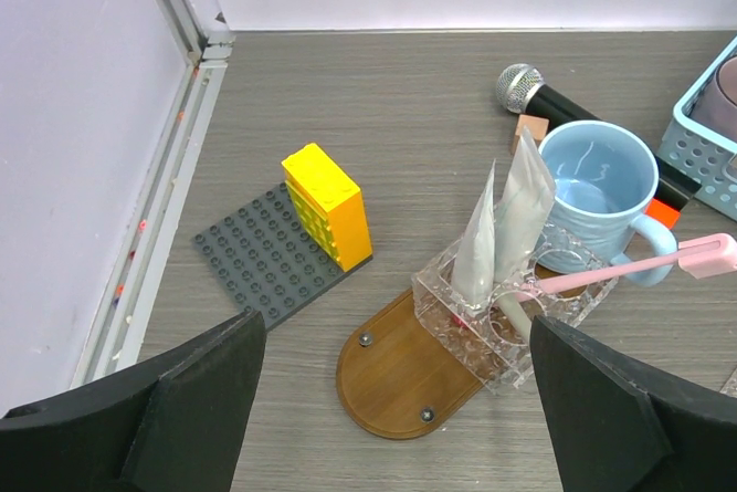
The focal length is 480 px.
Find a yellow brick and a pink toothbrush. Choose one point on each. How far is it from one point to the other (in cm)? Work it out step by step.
Yellow brick: pixel (328, 205), depth ~ 35.6 cm
Pink toothbrush: pixel (644, 264), depth ~ 28.0 cm
Difference across the image ~ 20.3 cm
Depth difference = 35.6 - 28.0 = 7.6 cm
Total distance = sqrt(difference across the image**2 + depth difference**2) = sqrt(20.3**2 + 7.6**2) = 21.7 cm
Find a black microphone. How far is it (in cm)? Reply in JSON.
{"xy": [538, 97], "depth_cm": 49.3}
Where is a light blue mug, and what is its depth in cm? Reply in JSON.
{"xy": [599, 192], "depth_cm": 42.4}
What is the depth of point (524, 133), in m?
0.272
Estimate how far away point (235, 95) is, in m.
0.566
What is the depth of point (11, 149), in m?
0.386
